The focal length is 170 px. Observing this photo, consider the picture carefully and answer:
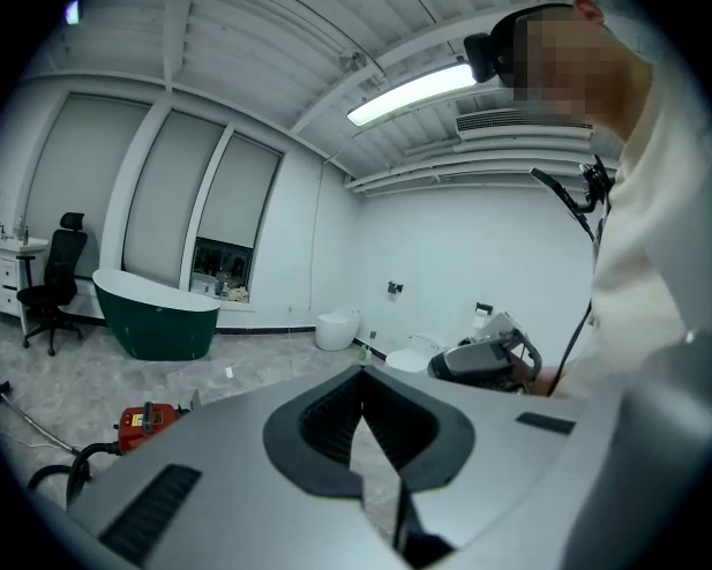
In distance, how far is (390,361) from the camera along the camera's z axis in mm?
1418

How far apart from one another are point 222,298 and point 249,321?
470 mm

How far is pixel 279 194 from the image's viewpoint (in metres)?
2.079

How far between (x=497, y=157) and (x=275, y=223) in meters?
2.659

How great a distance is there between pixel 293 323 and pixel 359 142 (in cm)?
280.3

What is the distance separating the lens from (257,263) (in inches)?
81.83

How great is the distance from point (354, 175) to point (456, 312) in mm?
2540

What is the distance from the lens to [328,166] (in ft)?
8.073

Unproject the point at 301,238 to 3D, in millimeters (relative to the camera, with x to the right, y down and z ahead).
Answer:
(-784, -676, 2423)

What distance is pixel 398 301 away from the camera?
2.290 m

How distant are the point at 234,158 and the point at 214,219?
2.750 feet

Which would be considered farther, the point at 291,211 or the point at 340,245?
the point at 340,245

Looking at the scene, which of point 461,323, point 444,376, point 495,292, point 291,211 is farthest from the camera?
point 291,211

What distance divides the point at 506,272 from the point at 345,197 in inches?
100.79

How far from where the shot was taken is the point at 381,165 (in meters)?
2.436

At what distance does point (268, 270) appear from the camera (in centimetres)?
218.9

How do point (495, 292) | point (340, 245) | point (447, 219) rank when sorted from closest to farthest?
point (495, 292) → point (447, 219) → point (340, 245)

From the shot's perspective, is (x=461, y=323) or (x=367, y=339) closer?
(x=461, y=323)

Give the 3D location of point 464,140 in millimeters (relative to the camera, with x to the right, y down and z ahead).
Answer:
(1130, -1517, 1329)

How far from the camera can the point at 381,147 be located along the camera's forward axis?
6.648 ft

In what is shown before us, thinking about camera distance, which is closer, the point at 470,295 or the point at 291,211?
the point at 470,295

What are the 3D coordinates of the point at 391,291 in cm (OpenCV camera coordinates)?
(47.7, 8.5, 229.7)

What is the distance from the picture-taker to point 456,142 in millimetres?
1455
